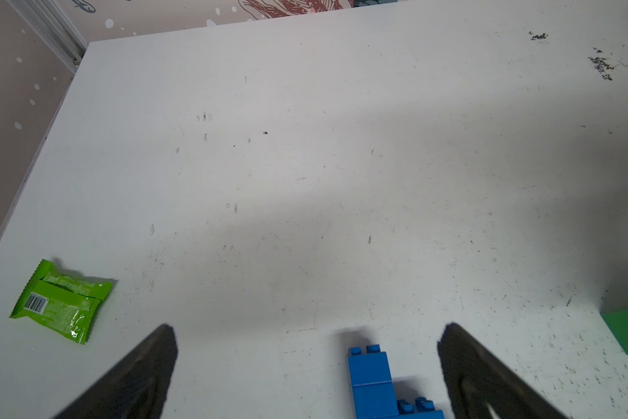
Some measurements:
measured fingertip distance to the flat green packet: 30.1cm
